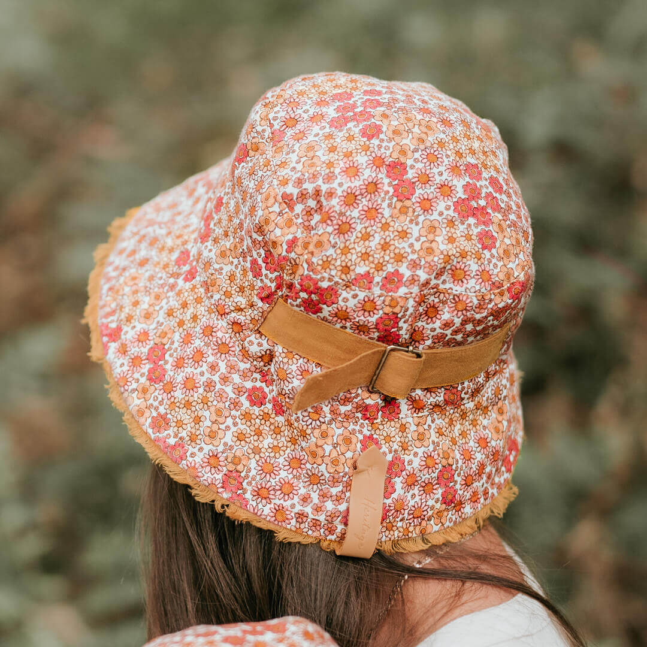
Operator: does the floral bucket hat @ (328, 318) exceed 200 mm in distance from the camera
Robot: yes
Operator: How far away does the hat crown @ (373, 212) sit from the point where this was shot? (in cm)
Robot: 48.6 cm
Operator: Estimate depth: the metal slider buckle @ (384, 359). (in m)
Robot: 0.506 m
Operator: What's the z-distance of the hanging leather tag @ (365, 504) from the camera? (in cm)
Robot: 51.7 cm
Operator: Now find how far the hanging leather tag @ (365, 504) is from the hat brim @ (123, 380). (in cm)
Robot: 15.2 cm
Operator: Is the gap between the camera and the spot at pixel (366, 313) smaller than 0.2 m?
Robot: no
